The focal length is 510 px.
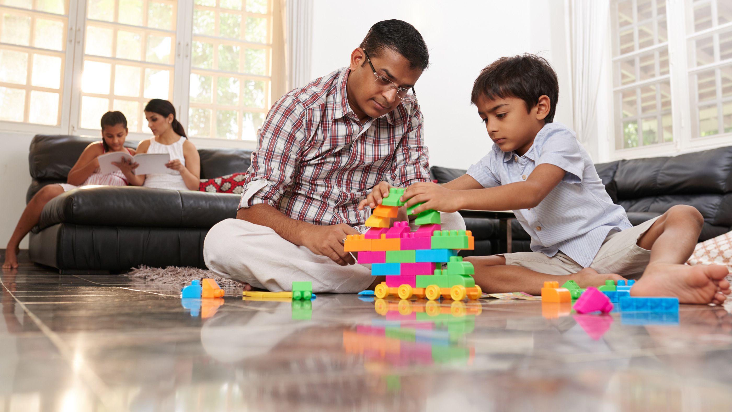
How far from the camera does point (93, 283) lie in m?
1.64

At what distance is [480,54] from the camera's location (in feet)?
17.1

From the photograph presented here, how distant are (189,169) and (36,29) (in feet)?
6.41

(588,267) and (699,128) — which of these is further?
(699,128)

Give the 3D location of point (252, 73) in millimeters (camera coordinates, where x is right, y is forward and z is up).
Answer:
(-1021, 4609, 1194)

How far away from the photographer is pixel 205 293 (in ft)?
3.79

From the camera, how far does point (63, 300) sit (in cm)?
104

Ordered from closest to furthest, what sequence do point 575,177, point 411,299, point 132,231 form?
1. point 411,299
2. point 575,177
3. point 132,231

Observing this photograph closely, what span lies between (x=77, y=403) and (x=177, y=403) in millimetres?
61

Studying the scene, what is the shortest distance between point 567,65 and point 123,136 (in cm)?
393

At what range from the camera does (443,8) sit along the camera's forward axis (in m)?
5.11

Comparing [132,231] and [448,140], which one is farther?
[448,140]

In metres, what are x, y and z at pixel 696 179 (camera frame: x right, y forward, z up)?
(2.04, 3.16, 0.16)

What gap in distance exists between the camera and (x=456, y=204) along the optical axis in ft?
4.02

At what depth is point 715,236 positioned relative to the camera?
9.85 ft

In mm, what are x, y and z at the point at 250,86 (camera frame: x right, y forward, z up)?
(-1042, 4609, 1074)

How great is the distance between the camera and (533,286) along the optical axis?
1.39 metres

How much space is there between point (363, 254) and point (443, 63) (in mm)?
4137

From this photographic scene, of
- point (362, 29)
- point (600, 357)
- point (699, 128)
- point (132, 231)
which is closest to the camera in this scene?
point (600, 357)

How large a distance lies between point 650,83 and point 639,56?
0.96 ft

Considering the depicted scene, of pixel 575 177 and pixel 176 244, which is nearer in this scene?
pixel 575 177

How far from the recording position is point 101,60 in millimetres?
4066

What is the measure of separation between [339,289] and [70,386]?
109cm
